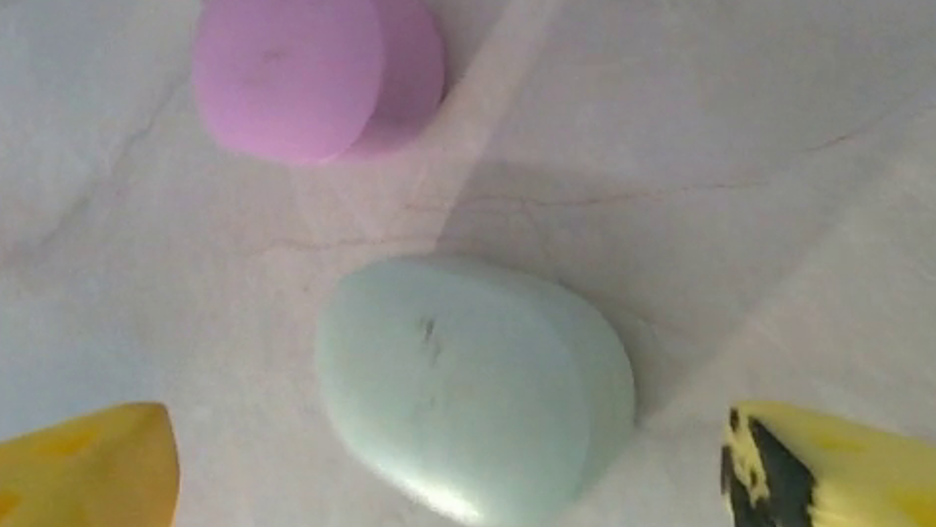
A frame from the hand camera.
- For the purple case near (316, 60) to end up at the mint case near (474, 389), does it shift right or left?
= right
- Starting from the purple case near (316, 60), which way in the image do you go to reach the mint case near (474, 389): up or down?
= down
